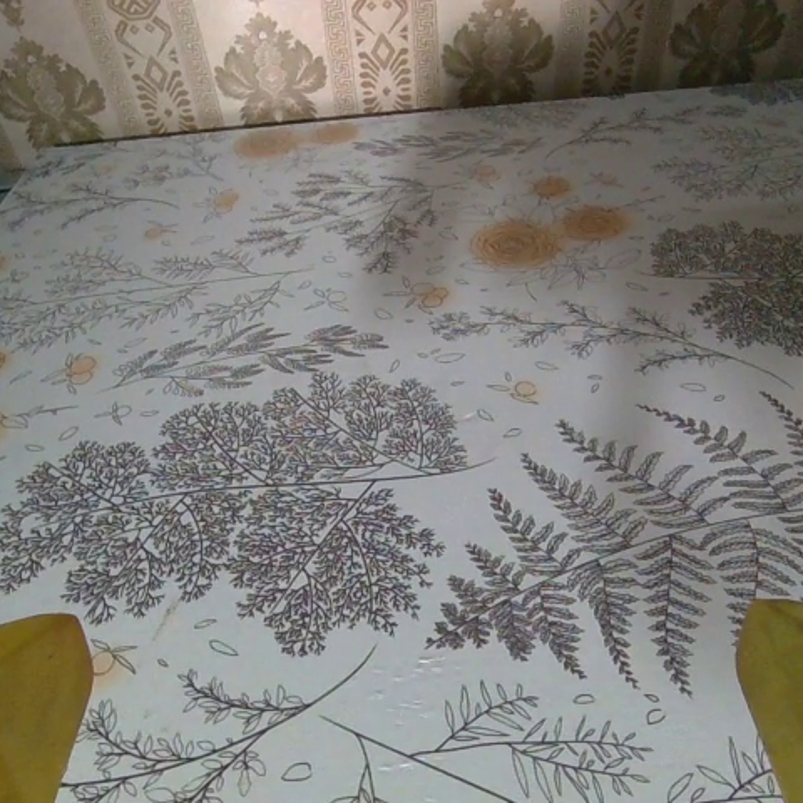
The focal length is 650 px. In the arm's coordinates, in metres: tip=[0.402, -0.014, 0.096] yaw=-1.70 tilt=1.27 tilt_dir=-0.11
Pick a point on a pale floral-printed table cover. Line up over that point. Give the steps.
Pale floral-printed table cover: pixel (410, 439)
Going straight down, the gripper lands at: (435, 802)
Error right in the picture ≈ -0.004 m
Error up in the picture ≈ 0.109 m
Picture right, in the arm's axes = (cos(yaw), sin(yaw)) = (cos(-1.70), sin(-1.70)) = (-0.129, -0.992)
Picture up, in the arm's axes = (-sin(yaw), cos(yaw)) = (0.992, -0.129)
Move = error right · picture right + error up · picture up = -0.004 · (-0.129, -0.992) + 0.109 · (0.992, -0.129) = (0.109, -0.010) m
Goal = tip + move = (0.402, -0.014) + (0.109, -0.010) = (0.511, -0.024) m
Distance to move = √(0.109² + (-0.010)²) = 0.109 m
Lined up before moving (within 0.02 m)? 0.109 ≥ 0.02, so no
